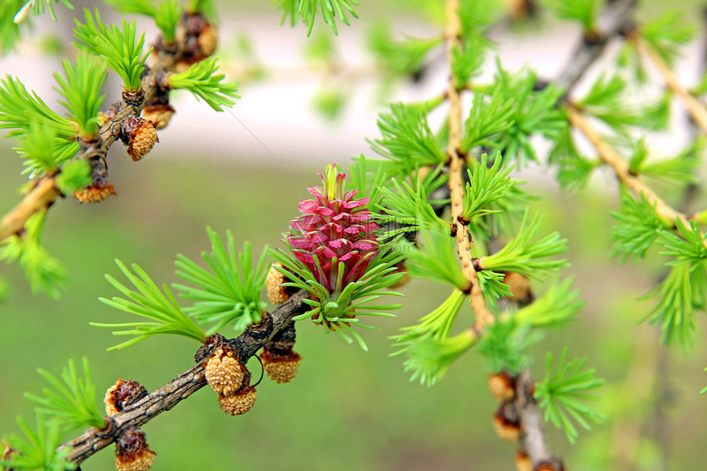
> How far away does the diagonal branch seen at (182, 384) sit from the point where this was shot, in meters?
Somewhere near 0.100m.
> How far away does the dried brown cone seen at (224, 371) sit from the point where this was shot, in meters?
Somewhere near 0.100m.
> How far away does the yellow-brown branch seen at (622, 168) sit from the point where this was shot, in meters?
Somewhere near 0.142m.
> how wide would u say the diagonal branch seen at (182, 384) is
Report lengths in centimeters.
Just about 0.3cm.
